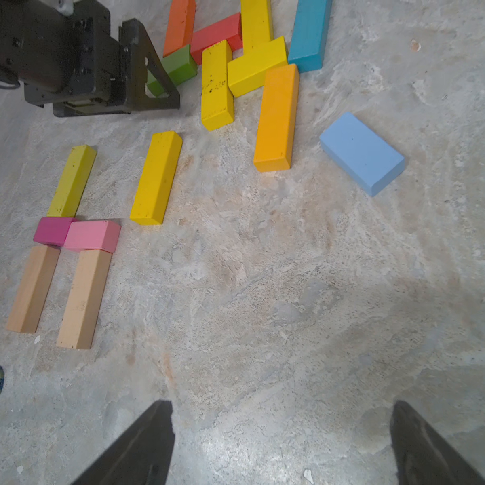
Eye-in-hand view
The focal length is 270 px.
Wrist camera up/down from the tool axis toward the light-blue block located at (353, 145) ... up
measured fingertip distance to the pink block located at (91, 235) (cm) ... 28.0
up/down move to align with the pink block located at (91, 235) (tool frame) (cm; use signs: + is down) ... 2.0
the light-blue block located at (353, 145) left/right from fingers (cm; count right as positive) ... 5.3
